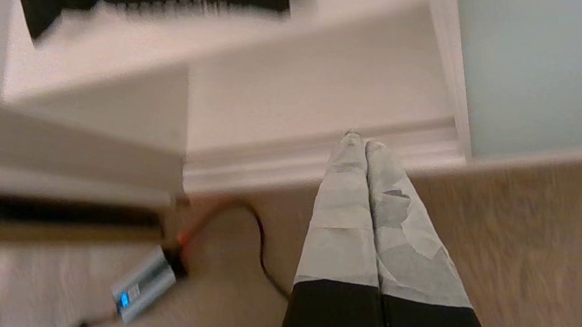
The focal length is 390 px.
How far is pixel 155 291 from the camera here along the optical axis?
110.1 cm

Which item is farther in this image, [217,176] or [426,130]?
[217,176]

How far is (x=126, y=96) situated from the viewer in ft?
3.023

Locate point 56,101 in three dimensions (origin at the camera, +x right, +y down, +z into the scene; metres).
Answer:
(-0.432, -0.115, 0.770)

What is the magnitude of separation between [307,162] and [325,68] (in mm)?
238

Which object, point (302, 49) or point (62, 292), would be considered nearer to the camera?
point (302, 49)

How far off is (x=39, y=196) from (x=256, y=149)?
0.488m

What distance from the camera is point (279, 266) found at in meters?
1.016

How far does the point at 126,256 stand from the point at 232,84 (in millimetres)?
621

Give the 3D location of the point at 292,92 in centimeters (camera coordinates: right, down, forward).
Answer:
(0.7, -17.9, 100.5)

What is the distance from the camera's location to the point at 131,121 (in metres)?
0.929

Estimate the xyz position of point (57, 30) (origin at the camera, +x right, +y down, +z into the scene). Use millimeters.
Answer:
(-362, -208, 651)

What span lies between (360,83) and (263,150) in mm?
298

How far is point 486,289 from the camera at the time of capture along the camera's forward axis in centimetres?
80.9

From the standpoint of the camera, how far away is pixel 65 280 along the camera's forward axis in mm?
1332

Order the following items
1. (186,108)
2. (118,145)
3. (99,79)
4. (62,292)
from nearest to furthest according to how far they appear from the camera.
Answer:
(99,79) → (118,145) → (186,108) → (62,292)

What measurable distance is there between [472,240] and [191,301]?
29.94 inches

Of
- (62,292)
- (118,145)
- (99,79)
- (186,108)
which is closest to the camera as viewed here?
(99,79)

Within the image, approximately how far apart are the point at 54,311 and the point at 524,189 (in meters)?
1.438

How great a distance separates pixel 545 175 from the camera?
80.0 centimetres

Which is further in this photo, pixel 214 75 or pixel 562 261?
pixel 214 75

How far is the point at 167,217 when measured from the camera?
119.3 centimetres

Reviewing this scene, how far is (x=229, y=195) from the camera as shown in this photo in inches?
43.87
